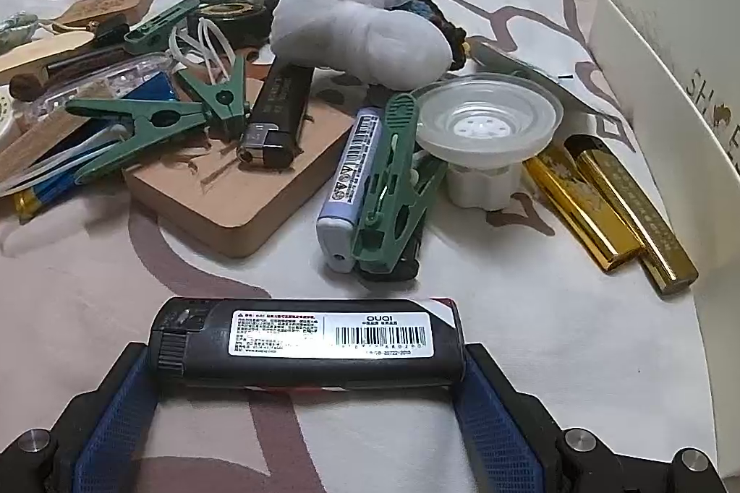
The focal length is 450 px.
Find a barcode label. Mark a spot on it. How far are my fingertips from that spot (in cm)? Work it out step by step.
Where the fingertips would meet: pixel (310, 354), depth ≈ 12.9 cm
Barcode label: pixel (349, 335), depth ≈ 10.7 cm
Ahead = object depth - fingertip depth = 10.7 - 12.9 = -2.2 cm
Right of the fingertips ≈ 0.9 cm
Down from the fingertips ≈ -1.1 cm
Total distance = sqrt(ahead^2 + right^2 + down^2) = sqrt((-2.2)^2 + 0.9^2 + (-1.1)^2) = 2.6 cm
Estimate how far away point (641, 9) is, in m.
0.180
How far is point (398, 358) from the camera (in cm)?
10.2
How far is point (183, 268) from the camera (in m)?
0.137
